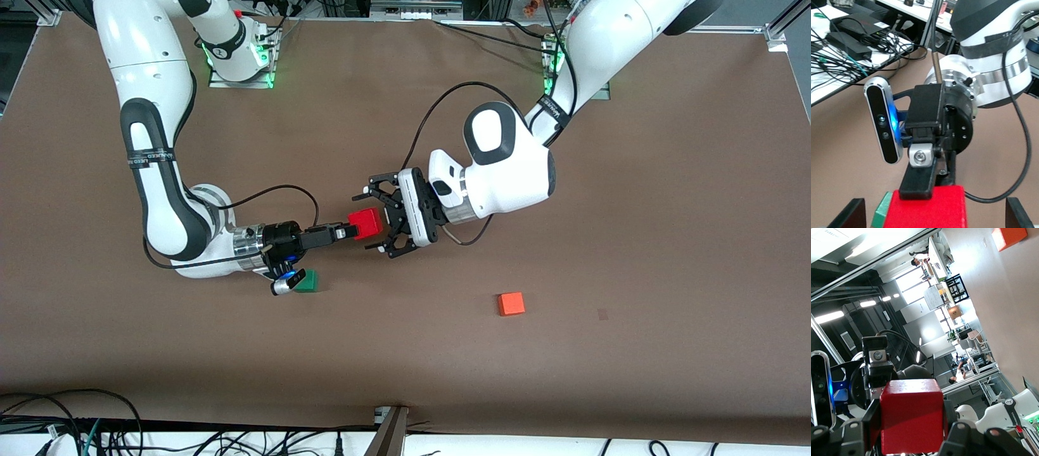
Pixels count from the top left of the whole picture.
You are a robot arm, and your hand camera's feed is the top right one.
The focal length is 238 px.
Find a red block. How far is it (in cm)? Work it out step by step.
Pixel: (924, 220)
Edge pixels: (885, 221), (966, 221)
Span in pixels = 966 - 885 = 81 px
Physical span ≈ 5.5 cm
Distance from the camera = focal length * physical span / span in pixels = 238 * 5.5 / 81 = 16.2 cm
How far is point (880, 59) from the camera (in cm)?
109.4
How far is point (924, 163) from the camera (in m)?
0.197
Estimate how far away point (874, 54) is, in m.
1.105
